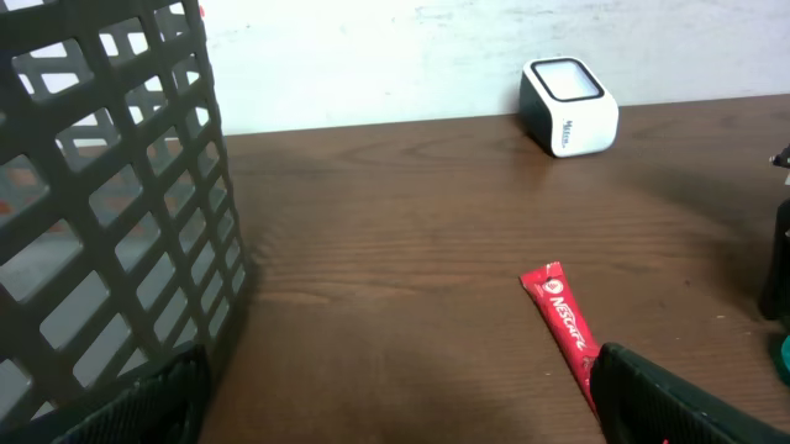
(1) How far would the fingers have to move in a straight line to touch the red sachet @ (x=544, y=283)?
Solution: approximately 24.7 cm
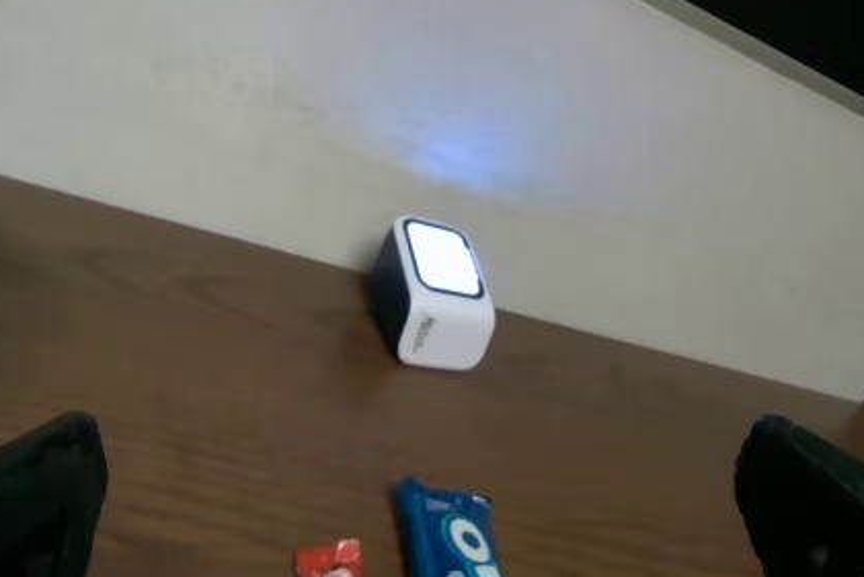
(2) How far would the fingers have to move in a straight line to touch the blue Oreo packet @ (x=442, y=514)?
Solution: approximately 31.5 cm
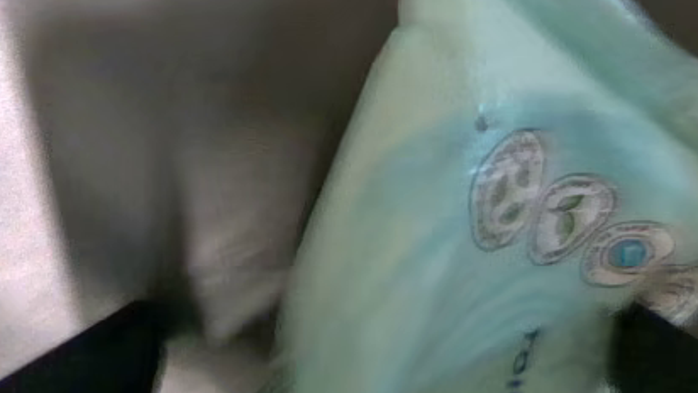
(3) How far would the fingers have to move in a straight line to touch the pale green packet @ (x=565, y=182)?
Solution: approximately 4.2 cm
